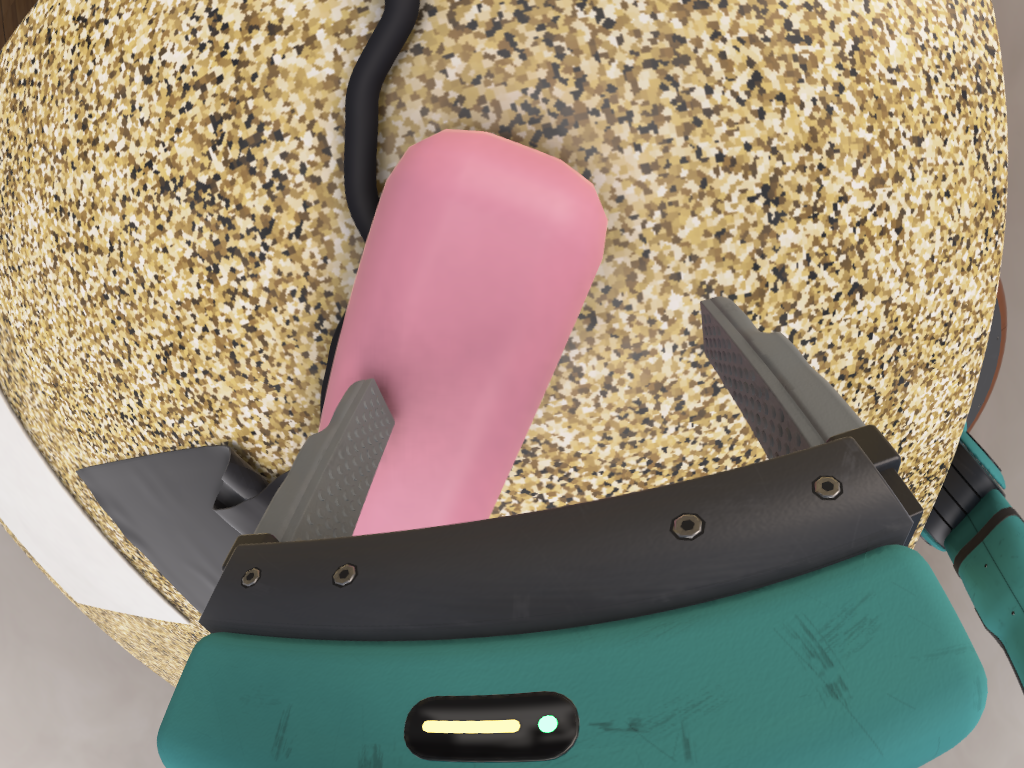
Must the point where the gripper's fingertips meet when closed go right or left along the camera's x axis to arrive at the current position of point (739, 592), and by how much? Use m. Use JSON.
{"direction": "right", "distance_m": 0.019}

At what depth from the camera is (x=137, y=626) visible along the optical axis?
0.553m

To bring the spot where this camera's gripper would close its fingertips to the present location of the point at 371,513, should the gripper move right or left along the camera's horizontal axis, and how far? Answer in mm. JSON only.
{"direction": "left", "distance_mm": 67}

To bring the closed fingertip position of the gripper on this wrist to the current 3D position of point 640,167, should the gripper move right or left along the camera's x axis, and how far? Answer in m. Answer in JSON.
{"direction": "right", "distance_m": 0.053}

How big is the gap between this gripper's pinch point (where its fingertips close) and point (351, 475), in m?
0.068

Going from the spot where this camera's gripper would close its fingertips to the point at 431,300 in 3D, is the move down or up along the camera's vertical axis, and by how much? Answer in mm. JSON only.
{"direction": "up", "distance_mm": 21}

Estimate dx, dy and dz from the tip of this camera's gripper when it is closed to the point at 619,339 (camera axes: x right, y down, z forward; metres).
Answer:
(0.050, -0.018, 0.097)

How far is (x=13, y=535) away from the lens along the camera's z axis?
0.475m

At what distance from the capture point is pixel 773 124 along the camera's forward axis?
18.2cm

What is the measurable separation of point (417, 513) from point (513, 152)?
143 mm

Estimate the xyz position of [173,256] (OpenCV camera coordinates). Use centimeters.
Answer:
(-20.7, -7.8, 22.7)

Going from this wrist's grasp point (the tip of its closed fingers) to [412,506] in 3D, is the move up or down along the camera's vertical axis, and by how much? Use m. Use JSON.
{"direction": "down", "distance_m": 0.056}

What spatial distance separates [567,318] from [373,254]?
0.240 ft

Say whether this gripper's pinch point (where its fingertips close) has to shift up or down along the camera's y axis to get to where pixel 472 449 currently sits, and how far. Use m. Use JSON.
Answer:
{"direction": "down", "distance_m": 0.031}

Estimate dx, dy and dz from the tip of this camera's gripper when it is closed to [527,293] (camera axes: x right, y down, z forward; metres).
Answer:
(-0.003, -0.024, 0.002)

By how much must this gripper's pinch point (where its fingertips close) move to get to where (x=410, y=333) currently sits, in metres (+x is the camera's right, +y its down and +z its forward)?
(-0.043, -0.011, 0.004)

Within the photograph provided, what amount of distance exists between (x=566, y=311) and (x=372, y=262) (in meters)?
0.071

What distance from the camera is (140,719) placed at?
3.628 ft

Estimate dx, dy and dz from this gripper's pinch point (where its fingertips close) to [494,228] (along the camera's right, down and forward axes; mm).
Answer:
(-14, -44, -8)

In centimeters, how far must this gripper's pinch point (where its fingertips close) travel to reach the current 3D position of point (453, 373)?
3.1
